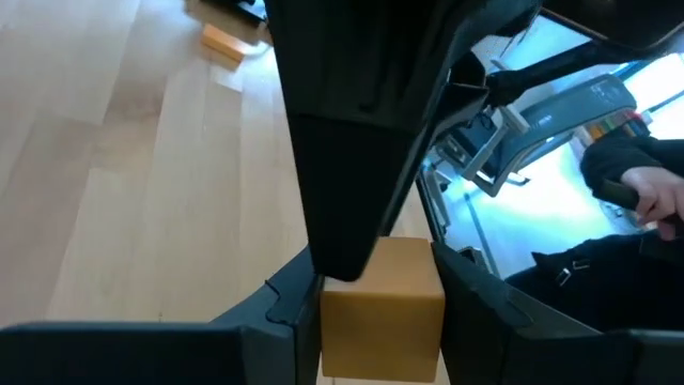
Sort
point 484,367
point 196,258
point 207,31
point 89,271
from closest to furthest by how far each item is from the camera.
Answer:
point 484,367
point 89,271
point 196,258
point 207,31

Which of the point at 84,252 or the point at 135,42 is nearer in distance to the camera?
the point at 84,252

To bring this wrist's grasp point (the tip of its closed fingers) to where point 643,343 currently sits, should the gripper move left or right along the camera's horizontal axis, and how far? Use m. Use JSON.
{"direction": "right", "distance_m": 0.020}

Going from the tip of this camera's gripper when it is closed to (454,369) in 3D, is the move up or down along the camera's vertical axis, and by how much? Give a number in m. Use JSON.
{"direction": "down", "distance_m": 0.022}

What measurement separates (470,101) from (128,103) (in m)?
0.37

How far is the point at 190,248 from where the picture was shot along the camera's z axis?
1.090 ft

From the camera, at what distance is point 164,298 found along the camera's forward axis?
296mm

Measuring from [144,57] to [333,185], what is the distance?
446 mm

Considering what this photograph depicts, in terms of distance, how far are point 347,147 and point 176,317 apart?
0.947 ft

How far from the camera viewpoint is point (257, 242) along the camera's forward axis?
15.07 inches

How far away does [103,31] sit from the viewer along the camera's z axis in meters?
0.39

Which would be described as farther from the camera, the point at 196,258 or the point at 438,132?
the point at 196,258

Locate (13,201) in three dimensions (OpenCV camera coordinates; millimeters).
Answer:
(-256, 4, 264)

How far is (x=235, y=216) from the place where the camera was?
1.249 feet

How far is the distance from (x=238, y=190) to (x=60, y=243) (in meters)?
0.17

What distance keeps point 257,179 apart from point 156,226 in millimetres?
135

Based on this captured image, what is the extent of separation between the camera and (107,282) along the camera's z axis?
27.6cm

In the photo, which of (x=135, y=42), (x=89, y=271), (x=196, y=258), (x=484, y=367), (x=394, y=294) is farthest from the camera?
(x=135, y=42)

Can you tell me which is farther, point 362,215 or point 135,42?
point 135,42

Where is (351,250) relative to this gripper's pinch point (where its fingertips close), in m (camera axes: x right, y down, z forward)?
(-0.009, -0.006, -0.027)

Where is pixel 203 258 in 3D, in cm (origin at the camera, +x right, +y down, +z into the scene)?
(-13.8, 6.0, 33.5)

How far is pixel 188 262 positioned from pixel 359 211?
0.964 ft

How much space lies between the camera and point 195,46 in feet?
1.57

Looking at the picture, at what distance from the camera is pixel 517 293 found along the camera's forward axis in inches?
2.73

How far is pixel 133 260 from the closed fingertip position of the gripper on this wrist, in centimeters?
27.0

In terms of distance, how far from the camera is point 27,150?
0.29 meters

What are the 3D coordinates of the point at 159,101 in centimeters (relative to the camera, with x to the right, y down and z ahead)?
(-21.3, -11.0, 39.5)
